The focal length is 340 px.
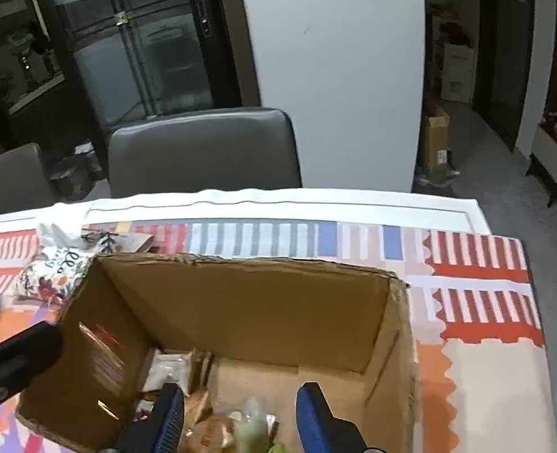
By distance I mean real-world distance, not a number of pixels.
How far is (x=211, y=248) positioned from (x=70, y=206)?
0.21 meters

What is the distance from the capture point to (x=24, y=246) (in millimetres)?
528

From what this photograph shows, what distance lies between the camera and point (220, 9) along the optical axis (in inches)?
42.99

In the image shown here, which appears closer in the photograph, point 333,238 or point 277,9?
point 333,238

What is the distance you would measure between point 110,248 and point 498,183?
7.299 feet

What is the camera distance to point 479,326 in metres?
0.34

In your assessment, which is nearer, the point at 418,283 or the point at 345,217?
the point at 418,283

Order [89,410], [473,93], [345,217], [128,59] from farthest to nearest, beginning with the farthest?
1. [473,93]
2. [128,59]
3. [345,217]
4. [89,410]

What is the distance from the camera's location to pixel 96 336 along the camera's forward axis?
24.3cm

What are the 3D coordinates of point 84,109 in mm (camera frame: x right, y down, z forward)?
(-888, -609, 1401)

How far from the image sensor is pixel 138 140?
0.62m

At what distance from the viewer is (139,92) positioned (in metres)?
1.37

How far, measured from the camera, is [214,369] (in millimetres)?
320

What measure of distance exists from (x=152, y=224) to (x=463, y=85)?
3.40 m

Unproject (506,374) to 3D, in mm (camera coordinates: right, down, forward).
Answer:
(254, 142, 289)

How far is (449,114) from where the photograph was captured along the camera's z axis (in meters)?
2.72

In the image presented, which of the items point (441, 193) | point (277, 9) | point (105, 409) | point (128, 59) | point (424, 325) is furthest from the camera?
point (441, 193)

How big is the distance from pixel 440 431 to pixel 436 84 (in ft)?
11.33

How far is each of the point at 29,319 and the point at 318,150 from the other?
1182 mm

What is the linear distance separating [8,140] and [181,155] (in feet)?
5.63

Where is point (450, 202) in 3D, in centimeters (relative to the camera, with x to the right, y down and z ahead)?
(28.1, -5.1, 51.9)

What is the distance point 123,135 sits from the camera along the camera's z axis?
0.62m

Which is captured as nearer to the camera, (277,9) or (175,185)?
(175,185)
